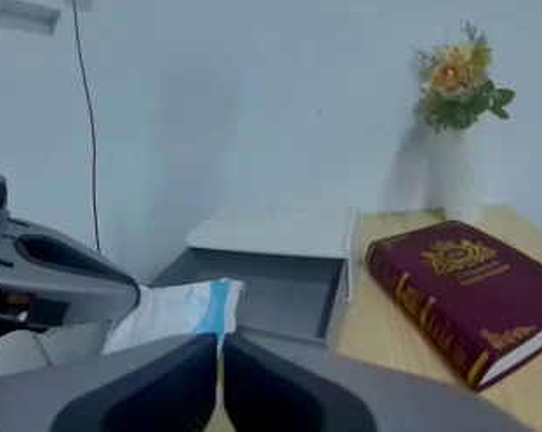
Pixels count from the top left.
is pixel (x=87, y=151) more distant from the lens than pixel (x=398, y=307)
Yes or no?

yes

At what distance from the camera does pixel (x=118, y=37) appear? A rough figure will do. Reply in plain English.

The z-distance from the camera to pixel (x=118, y=37) is 563 mm.

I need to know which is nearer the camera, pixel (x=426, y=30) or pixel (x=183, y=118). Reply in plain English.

Comparing pixel (x=426, y=30) with pixel (x=183, y=118), the nearer to the camera is pixel (x=426, y=30).

